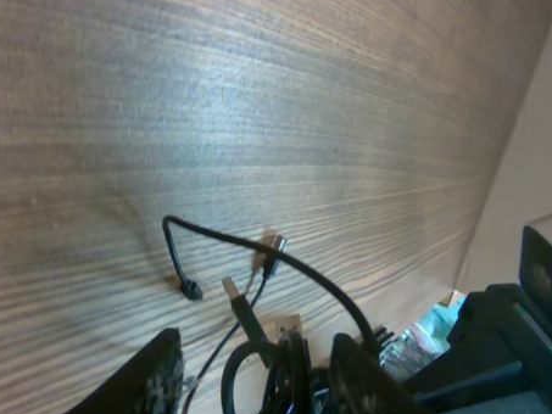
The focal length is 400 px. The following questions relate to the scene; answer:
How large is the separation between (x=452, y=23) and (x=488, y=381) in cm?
37.5

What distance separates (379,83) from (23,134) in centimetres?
27.9

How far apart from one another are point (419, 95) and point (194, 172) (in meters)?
0.29

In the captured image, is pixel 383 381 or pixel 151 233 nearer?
pixel 383 381

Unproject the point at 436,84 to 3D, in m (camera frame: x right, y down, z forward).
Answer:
(0.174, -0.133, 0.435)

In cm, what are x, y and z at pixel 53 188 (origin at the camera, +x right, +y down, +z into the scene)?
(-9.6, -0.8, 16.6)

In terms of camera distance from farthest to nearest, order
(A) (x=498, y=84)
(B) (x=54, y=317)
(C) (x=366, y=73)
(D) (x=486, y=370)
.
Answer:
(A) (x=498, y=84)
(C) (x=366, y=73)
(B) (x=54, y=317)
(D) (x=486, y=370)

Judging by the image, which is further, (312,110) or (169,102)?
(312,110)

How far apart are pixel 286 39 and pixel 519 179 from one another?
0.73m

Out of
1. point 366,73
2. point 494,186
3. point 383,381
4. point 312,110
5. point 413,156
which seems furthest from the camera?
point 494,186

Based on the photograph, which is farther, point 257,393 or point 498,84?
point 498,84

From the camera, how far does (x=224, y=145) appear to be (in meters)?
0.23

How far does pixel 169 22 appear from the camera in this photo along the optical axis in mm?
181

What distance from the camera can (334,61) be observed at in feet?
0.93

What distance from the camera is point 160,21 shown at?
17.7cm

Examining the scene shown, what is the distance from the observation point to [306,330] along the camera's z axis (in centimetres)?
40.3

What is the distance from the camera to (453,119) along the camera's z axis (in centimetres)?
51.6

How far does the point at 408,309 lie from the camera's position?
26.60 inches

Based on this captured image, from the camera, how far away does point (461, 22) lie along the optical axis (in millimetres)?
427

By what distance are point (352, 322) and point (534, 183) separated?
53.0 cm

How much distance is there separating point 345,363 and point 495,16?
1.832ft

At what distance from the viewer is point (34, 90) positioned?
0.488 ft

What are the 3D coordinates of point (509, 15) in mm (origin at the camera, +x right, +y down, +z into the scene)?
(313, -257, 539)
